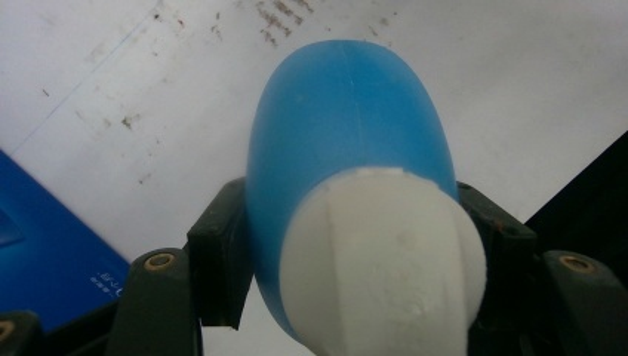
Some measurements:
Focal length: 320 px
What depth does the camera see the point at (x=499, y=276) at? about 7.4 centimetres
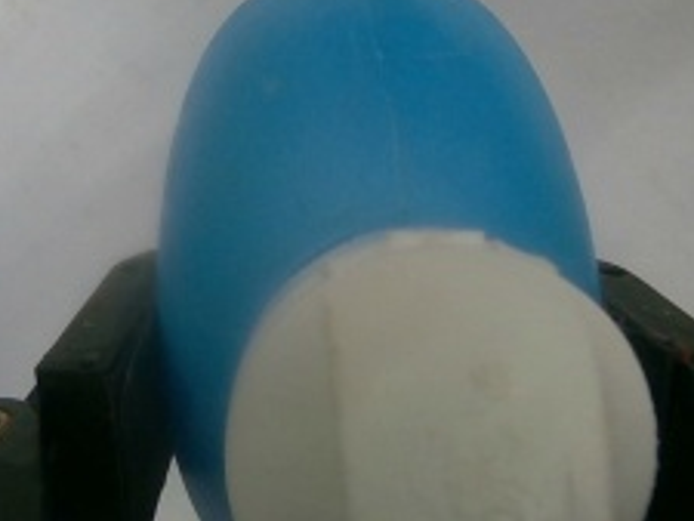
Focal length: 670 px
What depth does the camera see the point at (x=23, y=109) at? about 22.0 centimetres
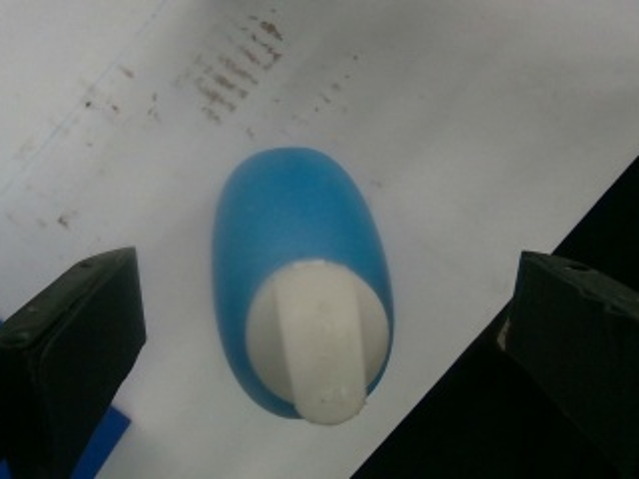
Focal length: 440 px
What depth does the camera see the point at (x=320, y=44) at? about 27.9 centimetres
